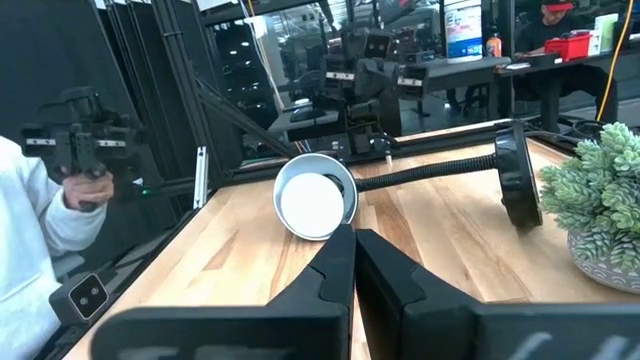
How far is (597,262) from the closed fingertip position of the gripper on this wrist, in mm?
290

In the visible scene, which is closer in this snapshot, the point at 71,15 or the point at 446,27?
the point at 446,27

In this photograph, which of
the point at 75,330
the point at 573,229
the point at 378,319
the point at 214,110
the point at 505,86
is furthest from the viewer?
the point at 505,86

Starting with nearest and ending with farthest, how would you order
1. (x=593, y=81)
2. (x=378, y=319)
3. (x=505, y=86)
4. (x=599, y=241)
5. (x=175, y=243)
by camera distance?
(x=378, y=319), (x=599, y=241), (x=175, y=243), (x=593, y=81), (x=505, y=86)

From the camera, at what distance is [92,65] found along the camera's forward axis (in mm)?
2091

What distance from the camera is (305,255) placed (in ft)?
1.446

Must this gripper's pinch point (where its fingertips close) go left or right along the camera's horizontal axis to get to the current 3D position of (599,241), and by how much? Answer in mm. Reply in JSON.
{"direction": "right", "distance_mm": 209}

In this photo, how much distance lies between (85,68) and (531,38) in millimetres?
3519

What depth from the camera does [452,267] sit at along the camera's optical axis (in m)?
0.363

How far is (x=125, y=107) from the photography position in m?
2.292

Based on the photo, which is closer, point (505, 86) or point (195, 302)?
point (195, 302)

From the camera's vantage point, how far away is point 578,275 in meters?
0.318

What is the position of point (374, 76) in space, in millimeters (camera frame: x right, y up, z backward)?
(80, 176, -552)

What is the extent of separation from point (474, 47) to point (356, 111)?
568 mm

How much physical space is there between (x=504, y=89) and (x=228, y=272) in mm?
3419

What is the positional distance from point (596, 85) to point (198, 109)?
2707 mm

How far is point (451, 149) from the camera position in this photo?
0.724 m

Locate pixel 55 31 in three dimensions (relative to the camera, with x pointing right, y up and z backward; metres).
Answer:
(-1.597, 0.871, -1.886)

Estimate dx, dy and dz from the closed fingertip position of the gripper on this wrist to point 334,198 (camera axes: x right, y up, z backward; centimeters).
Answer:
(-0.1, -0.7, -34.4)

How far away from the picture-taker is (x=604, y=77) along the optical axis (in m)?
2.165

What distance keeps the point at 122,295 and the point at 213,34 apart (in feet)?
11.978

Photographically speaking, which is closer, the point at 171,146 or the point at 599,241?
the point at 599,241

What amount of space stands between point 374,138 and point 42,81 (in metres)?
2.013

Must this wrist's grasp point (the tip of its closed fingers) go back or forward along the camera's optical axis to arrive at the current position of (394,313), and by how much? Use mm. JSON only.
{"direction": "back", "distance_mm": 46}

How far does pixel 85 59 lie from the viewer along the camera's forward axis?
6.723ft

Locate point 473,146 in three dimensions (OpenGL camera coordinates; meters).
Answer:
(0.323, 0.074, -0.716)

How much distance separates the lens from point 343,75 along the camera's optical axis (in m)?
0.575
